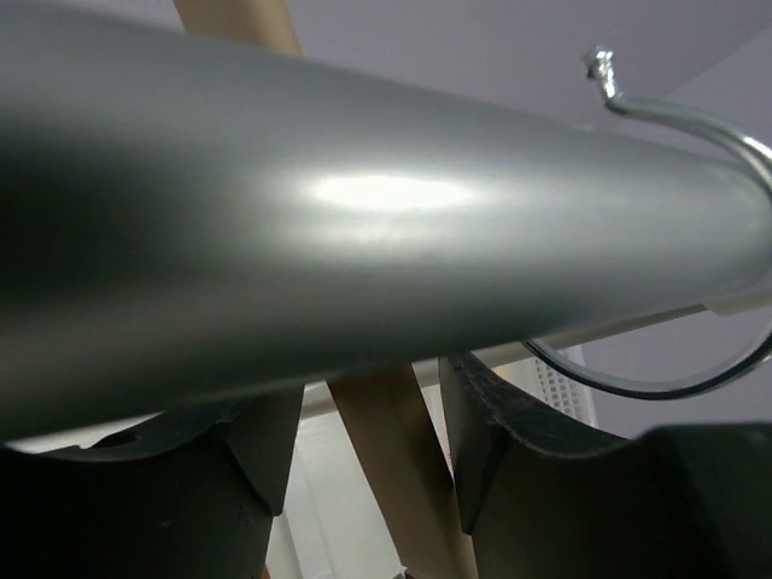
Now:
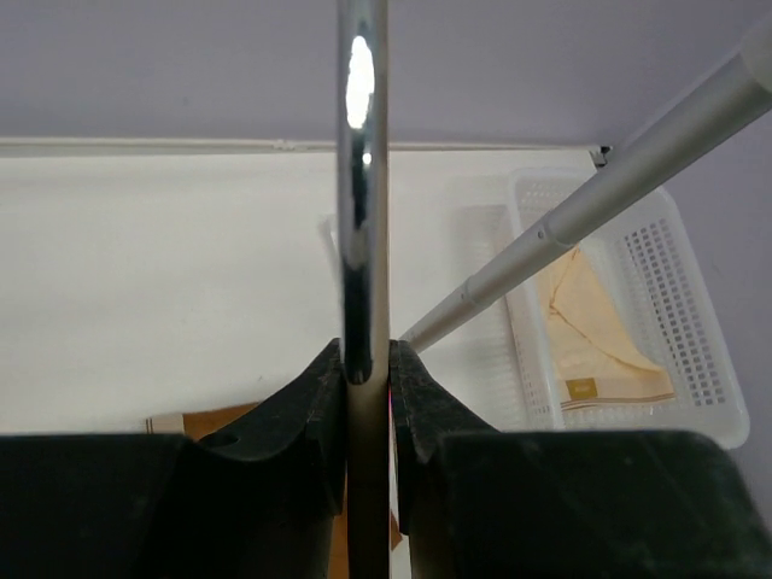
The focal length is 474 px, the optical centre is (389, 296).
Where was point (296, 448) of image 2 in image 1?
on the gripper
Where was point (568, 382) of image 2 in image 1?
hidden
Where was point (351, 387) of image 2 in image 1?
on the gripper
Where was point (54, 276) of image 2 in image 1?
out of view
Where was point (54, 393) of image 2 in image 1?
out of view
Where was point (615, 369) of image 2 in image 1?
hidden
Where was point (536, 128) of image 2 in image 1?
hidden
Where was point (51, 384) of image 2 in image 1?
out of view
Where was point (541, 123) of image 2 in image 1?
hidden
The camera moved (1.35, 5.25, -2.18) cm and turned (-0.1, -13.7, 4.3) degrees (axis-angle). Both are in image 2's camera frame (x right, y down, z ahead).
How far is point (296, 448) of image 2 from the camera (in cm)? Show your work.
Same point in image 1: it moves with the camera, so can't triangulate
Estimated depth: about 6.9 cm
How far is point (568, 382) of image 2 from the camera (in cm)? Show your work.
Same point in image 1: hidden, so can't triangulate
Estimated depth: about 57.3 cm
